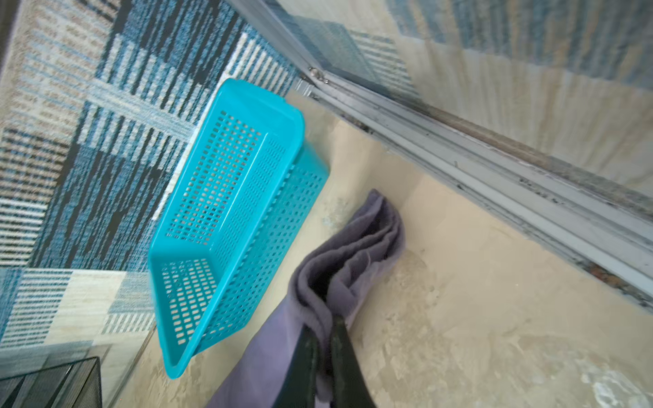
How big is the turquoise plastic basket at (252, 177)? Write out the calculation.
Actual size ≈ 35.2 cm
Opposite edges: (164, 361), (287, 104)
Size in the image = √((287 - 164)² + (361 - 104)²) = 285 px
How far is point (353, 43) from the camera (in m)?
0.269
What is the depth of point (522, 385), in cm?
17.3
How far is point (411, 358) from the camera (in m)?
0.222
